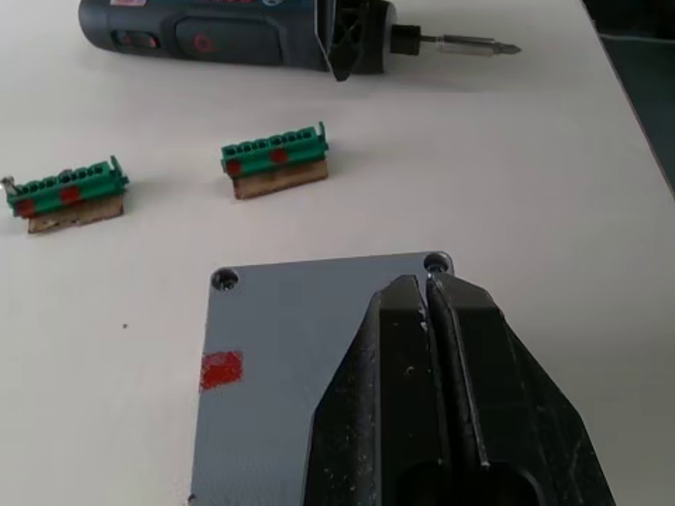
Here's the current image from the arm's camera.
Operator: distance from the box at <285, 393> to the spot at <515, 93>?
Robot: 21.4 cm
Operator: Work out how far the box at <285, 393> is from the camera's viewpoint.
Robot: 14.7 cm
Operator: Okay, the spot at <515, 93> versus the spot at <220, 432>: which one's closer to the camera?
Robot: The spot at <220, 432>
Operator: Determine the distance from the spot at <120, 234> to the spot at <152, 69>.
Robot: 11.5 cm
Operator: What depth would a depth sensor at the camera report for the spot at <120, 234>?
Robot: 25.1 cm
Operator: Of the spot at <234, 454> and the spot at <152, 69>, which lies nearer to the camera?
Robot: The spot at <234, 454>
